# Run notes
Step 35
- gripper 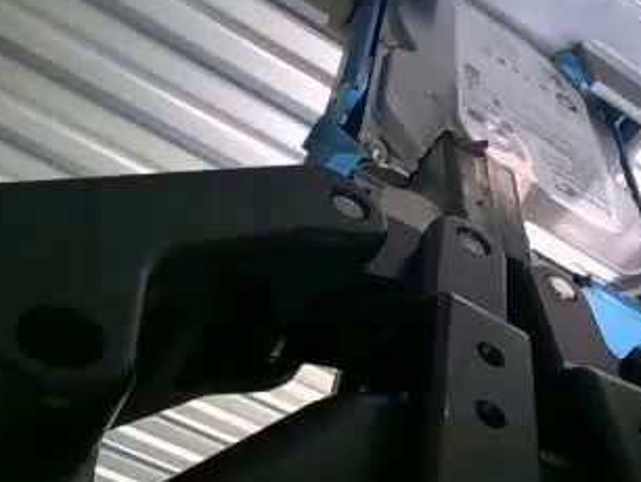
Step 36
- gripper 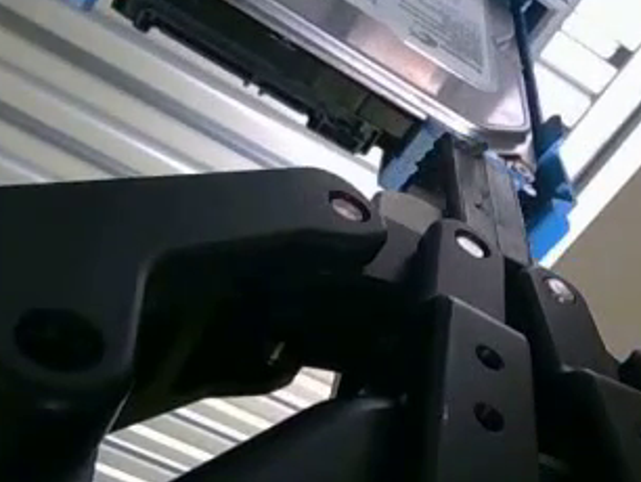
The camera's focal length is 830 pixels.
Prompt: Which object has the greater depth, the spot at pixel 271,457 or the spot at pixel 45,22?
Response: The spot at pixel 45,22.

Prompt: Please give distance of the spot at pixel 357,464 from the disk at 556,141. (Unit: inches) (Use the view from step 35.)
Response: ~7.6 inches.

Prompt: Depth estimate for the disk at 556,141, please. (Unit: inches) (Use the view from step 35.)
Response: ~10.0 inches.

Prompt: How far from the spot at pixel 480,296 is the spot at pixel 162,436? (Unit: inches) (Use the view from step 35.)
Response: ~15.9 inches.

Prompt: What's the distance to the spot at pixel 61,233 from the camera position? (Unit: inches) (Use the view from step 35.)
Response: ~3.4 inches.

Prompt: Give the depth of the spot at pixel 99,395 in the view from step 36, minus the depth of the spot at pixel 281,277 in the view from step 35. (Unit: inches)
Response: -1.1 inches.

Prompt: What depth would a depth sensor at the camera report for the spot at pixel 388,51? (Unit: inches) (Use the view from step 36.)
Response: ~7.2 inches.

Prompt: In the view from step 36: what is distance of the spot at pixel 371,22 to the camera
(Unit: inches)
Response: ~7.4 inches.

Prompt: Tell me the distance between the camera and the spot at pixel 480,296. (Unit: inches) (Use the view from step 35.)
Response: ~4.3 inches.

